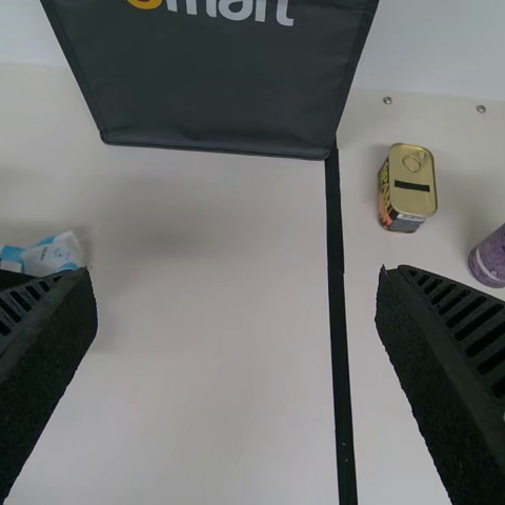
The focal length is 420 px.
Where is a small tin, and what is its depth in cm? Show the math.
Position in the image: (406, 199)
Edge pixels: (406, 232), (409, 144)
Size in the image = sqrt((409 - 406)^2 + (232 - 144)^2) = 88 px
True size ≈ 10.8 cm
Distance from the camera = focal length * true size / size in the image = 420 * 10.8 / 88 = 51.5 cm
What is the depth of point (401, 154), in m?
0.50
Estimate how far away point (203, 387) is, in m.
0.41
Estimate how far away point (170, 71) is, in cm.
42.8
